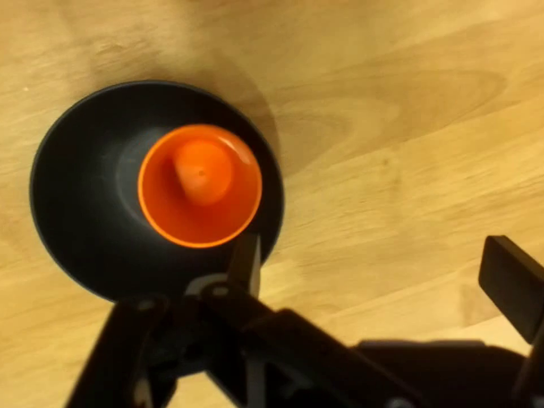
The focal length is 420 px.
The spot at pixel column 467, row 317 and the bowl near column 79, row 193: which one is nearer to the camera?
the bowl near column 79, row 193

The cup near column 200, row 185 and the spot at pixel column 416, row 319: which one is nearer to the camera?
the cup near column 200, row 185

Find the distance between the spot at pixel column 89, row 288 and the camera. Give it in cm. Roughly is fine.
33 cm

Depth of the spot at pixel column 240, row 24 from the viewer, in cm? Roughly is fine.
32 cm

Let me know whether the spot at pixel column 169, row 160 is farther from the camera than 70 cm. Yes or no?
no

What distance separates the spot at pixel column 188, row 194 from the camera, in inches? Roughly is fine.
14 in

